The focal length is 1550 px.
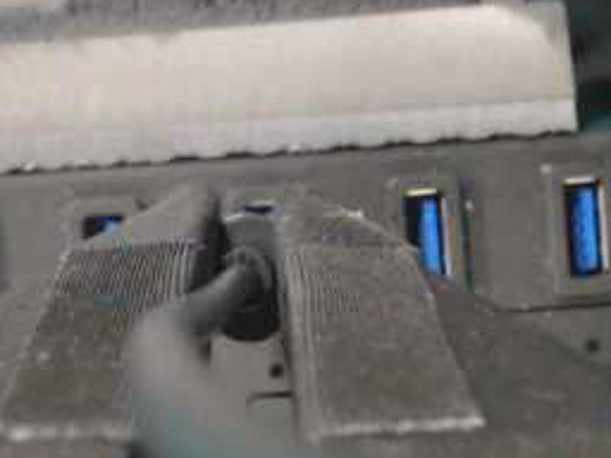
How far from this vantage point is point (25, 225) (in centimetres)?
20.4

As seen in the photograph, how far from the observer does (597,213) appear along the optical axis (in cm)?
20.7

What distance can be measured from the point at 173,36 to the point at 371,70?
2.7cm

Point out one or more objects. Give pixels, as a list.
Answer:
- USB (239, 282)

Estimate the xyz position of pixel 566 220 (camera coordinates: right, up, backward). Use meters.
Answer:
(0.035, 0.001, -0.207)

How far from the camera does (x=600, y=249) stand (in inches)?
8.17

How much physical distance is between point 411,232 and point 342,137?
0.016 m

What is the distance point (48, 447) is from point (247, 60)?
115 millimetres

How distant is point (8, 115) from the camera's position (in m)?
0.204

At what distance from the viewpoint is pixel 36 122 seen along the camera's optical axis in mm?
205

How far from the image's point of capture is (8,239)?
0.668ft

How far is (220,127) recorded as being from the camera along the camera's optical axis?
0.205 metres

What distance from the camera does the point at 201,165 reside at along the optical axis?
20.4 cm

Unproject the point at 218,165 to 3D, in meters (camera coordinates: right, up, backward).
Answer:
(-0.012, 0.008, -0.205)
